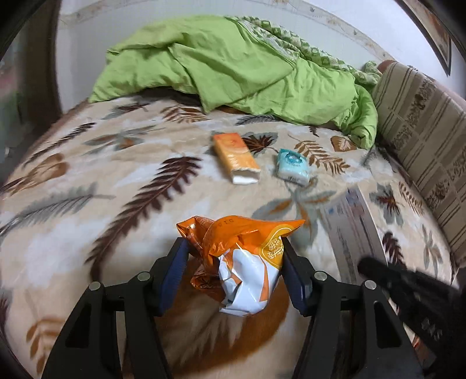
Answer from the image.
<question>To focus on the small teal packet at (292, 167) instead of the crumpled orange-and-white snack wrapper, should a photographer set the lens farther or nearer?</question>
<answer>farther</answer>
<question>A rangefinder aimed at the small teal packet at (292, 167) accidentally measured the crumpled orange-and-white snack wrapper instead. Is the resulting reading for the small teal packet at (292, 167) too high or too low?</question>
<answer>too low</answer>
